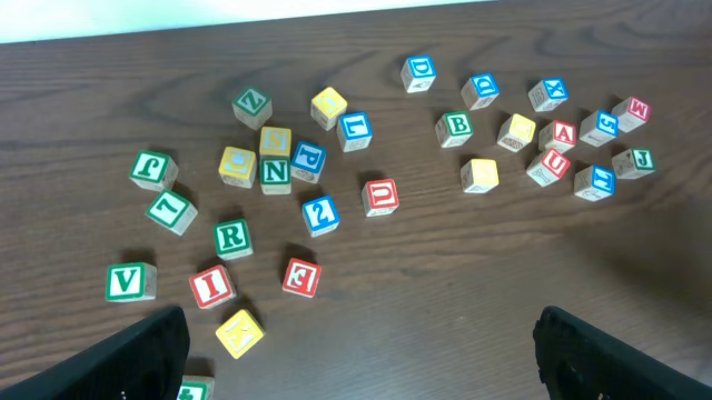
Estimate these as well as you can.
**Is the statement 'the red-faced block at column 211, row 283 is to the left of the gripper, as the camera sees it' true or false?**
true

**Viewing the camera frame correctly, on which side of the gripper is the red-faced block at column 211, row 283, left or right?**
left

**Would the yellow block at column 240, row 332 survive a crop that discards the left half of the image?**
no

